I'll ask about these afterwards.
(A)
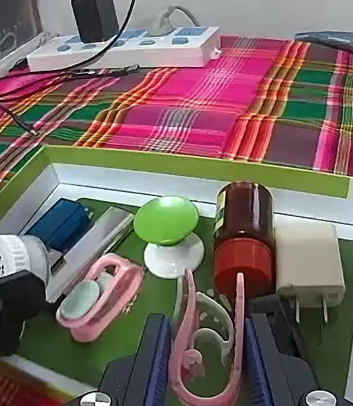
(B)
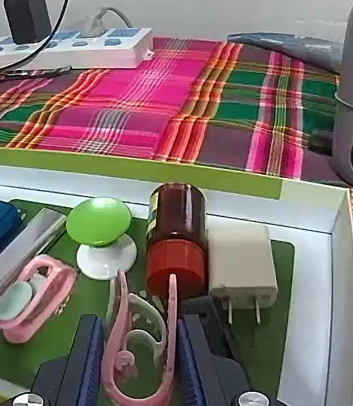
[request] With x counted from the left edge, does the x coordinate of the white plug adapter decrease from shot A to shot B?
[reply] yes
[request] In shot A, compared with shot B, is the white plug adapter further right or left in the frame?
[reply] right
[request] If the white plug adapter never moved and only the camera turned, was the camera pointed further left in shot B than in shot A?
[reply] no
